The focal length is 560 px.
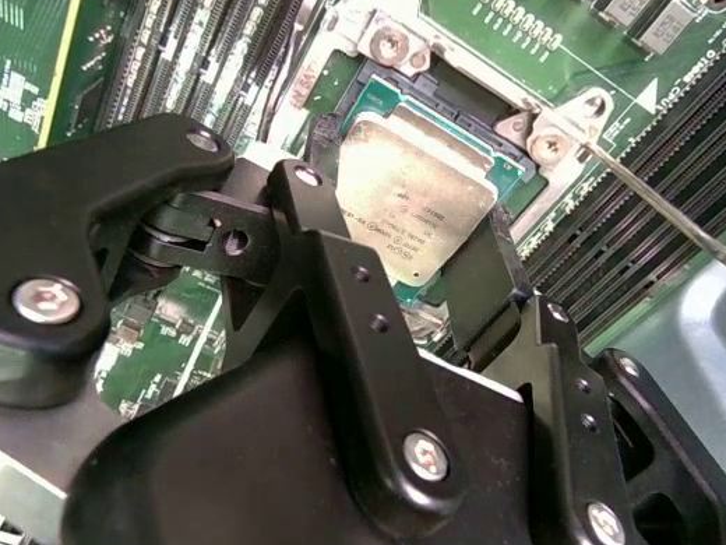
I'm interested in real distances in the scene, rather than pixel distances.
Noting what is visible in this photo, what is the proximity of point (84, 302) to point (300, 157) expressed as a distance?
87 mm

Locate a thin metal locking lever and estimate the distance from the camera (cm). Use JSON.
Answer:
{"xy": [704, 242], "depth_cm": 9.8}

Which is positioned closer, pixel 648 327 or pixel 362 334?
pixel 362 334

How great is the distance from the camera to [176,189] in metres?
0.097

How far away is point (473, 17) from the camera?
123mm

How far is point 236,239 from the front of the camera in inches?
4.38

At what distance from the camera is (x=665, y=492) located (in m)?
0.100

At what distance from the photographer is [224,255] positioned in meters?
0.110

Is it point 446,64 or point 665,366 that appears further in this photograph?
point 665,366

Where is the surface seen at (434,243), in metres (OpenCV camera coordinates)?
(0.020, -0.008, 0.152)

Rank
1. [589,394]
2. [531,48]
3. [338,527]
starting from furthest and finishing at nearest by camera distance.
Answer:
[531,48] > [589,394] > [338,527]

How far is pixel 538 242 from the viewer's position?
0.518 feet

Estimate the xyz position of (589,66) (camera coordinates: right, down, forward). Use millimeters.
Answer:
(53, -48, 129)

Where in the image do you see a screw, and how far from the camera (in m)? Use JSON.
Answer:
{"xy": [550, 140], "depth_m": 0.134}

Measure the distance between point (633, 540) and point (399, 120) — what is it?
97mm

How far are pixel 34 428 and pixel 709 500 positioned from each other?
105 millimetres

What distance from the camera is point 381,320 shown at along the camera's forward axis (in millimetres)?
84

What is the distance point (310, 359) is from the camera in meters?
0.080

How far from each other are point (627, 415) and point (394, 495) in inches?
2.88

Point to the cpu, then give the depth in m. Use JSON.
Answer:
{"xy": [415, 200], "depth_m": 0.141}
